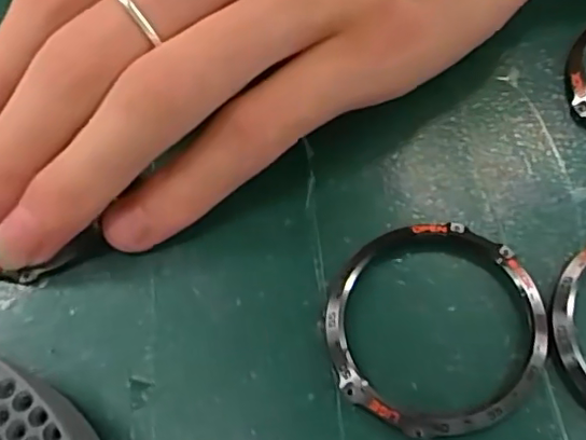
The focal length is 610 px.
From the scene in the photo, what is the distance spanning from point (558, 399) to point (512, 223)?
41mm

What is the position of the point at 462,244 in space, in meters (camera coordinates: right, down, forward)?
(0.039, 0.006, 0.138)

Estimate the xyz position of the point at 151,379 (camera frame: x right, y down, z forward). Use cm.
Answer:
(-3.1, 3.5, 13.7)

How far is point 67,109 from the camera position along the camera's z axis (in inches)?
5.25

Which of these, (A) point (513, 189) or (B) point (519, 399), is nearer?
(B) point (519, 399)

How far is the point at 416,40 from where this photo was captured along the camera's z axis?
0.138 m

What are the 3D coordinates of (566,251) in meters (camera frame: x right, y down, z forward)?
(0.062, 0.007, 0.135)

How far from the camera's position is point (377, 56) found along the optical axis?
0.137 metres

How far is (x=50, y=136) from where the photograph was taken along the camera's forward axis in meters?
0.136

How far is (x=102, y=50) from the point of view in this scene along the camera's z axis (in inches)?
5.13

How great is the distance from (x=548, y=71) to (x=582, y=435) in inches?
3.60

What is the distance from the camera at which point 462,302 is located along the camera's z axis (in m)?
0.133

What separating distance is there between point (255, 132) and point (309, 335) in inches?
1.82

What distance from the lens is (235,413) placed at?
0.132 metres

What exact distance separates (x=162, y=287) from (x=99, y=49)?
0.055 meters

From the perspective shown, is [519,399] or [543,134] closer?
[519,399]

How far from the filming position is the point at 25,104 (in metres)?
0.137

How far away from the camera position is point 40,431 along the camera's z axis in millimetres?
127

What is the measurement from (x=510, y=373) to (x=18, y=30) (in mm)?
134

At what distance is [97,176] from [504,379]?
0.096 metres
